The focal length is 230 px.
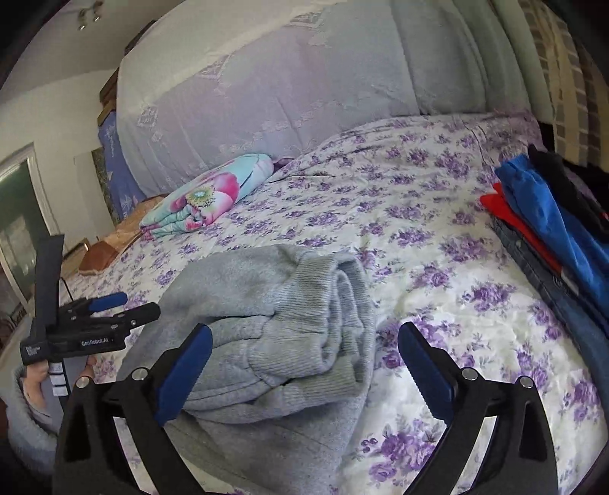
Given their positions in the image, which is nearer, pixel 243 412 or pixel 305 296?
pixel 243 412

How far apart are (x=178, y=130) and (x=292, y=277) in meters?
1.103

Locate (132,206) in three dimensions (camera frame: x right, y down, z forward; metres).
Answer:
(-1.232, -0.374, 1.302)

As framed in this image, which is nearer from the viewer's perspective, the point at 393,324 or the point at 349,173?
the point at 393,324

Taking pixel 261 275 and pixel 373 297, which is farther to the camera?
pixel 373 297

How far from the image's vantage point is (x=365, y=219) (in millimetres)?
413

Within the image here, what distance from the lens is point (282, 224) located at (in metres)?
0.496

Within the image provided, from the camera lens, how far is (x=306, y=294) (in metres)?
0.158

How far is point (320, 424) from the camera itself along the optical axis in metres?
0.118

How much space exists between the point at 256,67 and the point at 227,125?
274mm

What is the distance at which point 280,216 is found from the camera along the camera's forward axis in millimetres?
552

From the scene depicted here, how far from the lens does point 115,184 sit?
1.262 m

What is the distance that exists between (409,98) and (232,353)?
79.1cm

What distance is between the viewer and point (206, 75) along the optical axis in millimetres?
700

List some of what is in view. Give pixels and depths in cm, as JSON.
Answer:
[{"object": "bed", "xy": [437, 273], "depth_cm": 23.9}]

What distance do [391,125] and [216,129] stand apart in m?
0.706

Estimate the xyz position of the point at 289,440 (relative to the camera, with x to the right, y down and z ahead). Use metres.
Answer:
(-0.010, 0.110, 0.112)

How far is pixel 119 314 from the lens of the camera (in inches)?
6.14
